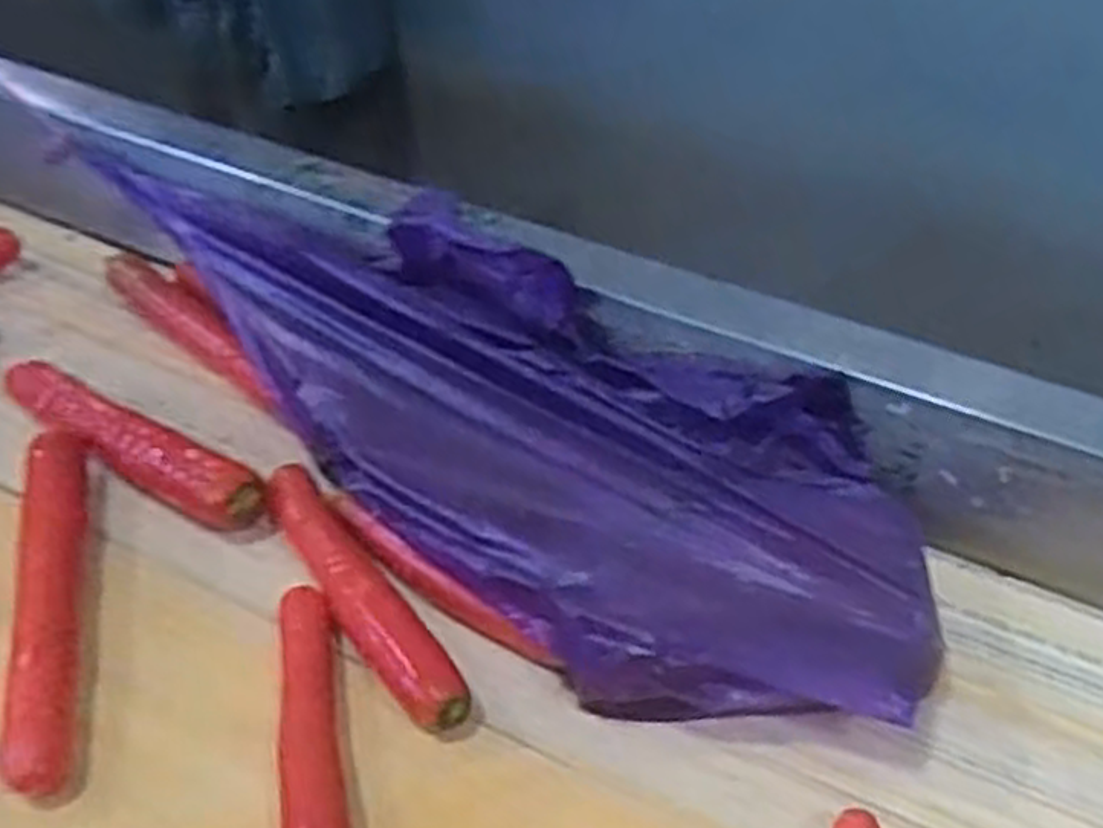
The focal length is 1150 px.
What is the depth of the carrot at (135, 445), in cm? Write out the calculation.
Edge pixels: (3, 380), (263, 515)
True span ≈ 20.5 cm
Span in pixels = √((263 − 3)² + (515 − 380)²) = 293 px
Depth = focal length × true span / span in pixels = 1150 × 20.5 / 293 = 80.5 cm
